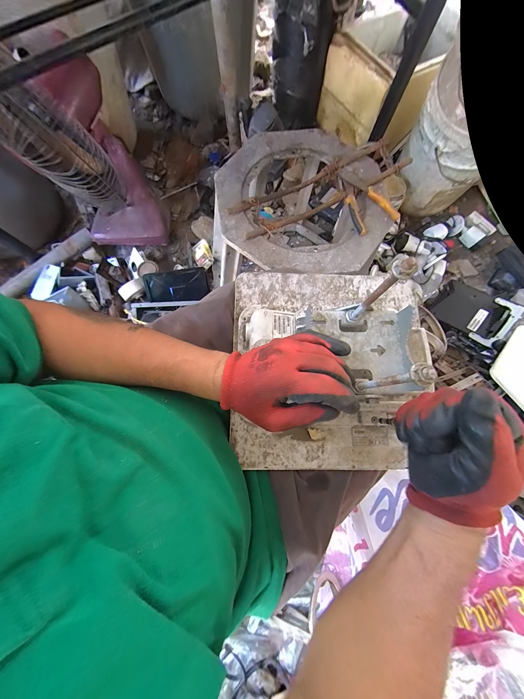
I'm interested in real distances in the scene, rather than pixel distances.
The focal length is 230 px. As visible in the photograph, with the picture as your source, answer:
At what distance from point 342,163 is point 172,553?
76.4cm

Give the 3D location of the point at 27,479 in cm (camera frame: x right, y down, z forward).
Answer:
(-14.9, 8.2, 14.9)

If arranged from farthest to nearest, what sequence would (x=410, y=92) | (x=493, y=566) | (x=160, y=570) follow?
1. (x=410, y=92)
2. (x=493, y=566)
3. (x=160, y=570)

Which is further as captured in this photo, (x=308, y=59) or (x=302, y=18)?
(x=308, y=59)

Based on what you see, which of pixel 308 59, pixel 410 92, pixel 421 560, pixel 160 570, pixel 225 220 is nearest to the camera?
pixel 160 570

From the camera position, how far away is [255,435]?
33.7 centimetres

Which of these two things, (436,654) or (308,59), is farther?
(308,59)

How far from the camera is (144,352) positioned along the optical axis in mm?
266

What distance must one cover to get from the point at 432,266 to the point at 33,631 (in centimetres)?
111.3

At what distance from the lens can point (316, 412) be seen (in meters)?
0.232

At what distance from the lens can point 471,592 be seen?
11.71 inches

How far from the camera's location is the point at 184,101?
1056 mm

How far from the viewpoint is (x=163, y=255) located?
2.904 feet

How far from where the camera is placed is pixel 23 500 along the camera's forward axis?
143 mm

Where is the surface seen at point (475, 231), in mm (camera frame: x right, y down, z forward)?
(798, -440, 877)

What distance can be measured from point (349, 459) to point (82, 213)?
123.8cm

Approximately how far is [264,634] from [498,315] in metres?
1.182

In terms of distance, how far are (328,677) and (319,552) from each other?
10.0cm

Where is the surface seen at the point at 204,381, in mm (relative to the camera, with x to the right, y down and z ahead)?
(-63, 36, 258)

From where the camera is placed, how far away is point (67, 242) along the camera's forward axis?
778mm

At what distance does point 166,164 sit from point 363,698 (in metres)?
1.436

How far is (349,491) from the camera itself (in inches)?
13.31

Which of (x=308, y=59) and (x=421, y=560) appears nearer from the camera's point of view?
(x=421, y=560)
